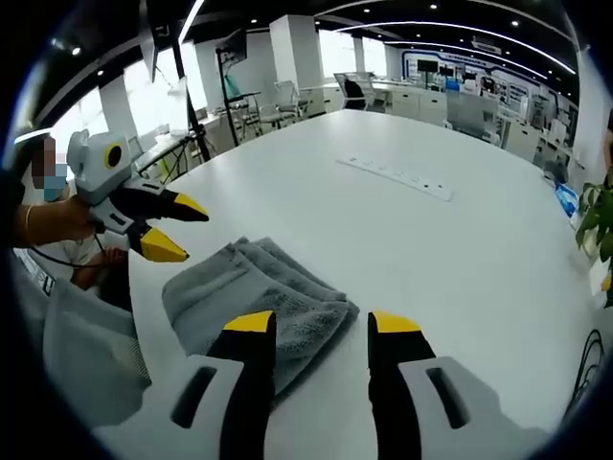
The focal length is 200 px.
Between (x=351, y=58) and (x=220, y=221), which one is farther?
(x=351, y=58)

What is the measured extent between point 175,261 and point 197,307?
2.49 inches

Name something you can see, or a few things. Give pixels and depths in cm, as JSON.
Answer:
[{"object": "towel", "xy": [254, 292], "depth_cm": 20.3}, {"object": "flat white power strip", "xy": [397, 177], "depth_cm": 41.3}]

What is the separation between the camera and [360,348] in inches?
7.14

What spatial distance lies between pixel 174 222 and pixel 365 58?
6663 millimetres

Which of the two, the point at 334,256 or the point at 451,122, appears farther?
the point at 451,122

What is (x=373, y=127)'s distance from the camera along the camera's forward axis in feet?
2.330

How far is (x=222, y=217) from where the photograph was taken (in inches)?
15.13

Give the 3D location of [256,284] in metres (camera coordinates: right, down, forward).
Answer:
(-0.067, 0.066, 0.212)

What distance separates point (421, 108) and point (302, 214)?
2560 mm

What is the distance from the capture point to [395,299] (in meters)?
0.218

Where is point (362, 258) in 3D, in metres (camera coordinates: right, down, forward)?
(0.063, 0.046, 0.270)

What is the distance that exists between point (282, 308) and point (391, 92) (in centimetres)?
304.4

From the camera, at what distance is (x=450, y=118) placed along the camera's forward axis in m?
1.569

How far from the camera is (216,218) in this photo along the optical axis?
38.3 cm

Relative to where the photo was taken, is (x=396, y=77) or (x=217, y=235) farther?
(x=396, y=77)

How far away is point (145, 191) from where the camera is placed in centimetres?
17.6

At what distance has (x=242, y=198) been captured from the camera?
42.5cm
